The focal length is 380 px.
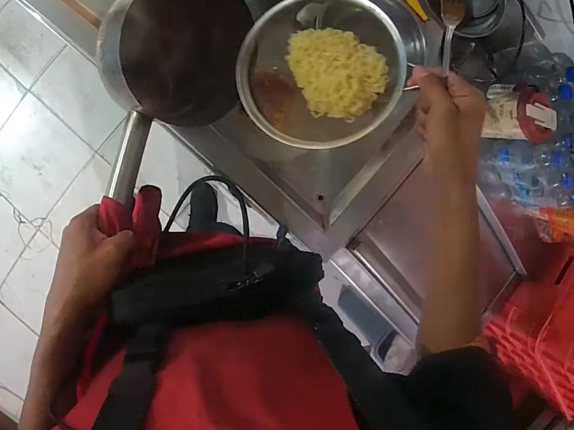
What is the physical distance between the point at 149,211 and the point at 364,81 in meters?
0.29

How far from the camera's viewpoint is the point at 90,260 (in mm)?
321

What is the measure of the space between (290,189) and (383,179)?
0.695ft

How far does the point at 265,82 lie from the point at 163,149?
870mm

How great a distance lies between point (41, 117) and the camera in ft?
3.93

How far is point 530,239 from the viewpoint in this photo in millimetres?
784

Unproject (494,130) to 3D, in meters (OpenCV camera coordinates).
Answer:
(0.382, -0.154, 0.601)

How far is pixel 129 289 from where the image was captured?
34.2 centimetres

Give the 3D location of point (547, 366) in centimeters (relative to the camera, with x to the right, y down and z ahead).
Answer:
(67.2, 36.7, 72.5)

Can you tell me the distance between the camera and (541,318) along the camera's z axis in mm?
755

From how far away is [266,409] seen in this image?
0.22 metres

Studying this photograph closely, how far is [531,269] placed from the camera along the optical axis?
0.81 meters

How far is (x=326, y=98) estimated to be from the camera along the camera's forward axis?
41.8 centimetres

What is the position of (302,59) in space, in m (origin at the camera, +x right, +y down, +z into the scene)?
(0.022, -0.183, 0.418)

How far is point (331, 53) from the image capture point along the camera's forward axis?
0.41 m
